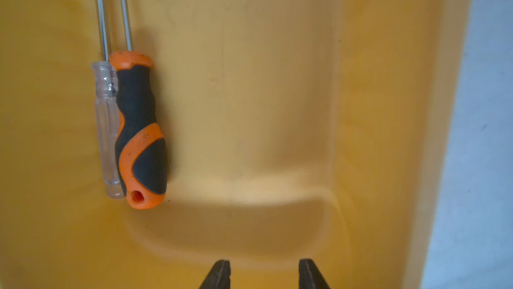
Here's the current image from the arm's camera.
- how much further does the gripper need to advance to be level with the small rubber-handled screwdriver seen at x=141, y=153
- 0.038 m
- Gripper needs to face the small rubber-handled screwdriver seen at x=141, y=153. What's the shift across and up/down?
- Left: 0.067 m, then up: 0.036 m
